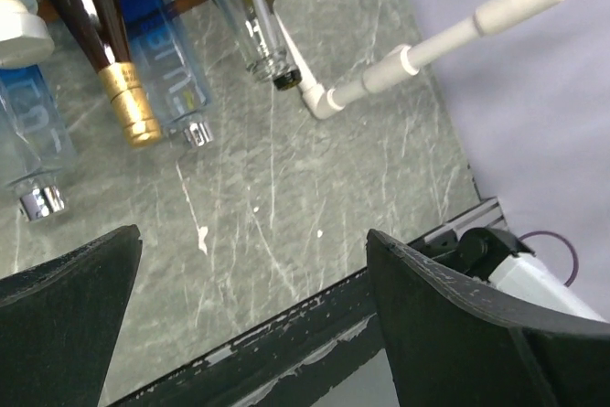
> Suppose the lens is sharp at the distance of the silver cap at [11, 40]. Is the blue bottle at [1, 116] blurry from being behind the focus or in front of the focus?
behind the focus
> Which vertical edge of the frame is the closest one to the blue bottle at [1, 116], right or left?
left
